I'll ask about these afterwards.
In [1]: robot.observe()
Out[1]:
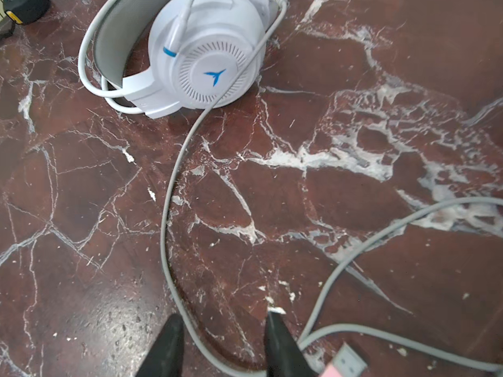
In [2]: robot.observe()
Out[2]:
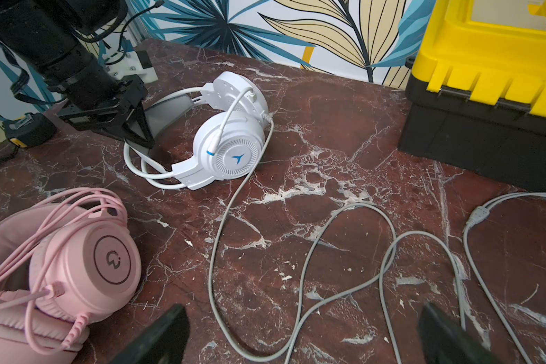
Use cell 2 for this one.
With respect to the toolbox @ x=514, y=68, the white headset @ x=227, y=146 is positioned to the left in the frame.
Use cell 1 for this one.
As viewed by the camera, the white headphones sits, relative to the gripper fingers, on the left.
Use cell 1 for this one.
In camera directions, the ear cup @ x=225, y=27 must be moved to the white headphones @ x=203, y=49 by 1.6 cm to the left, 1.2 cm down and 0.7 cm forward.
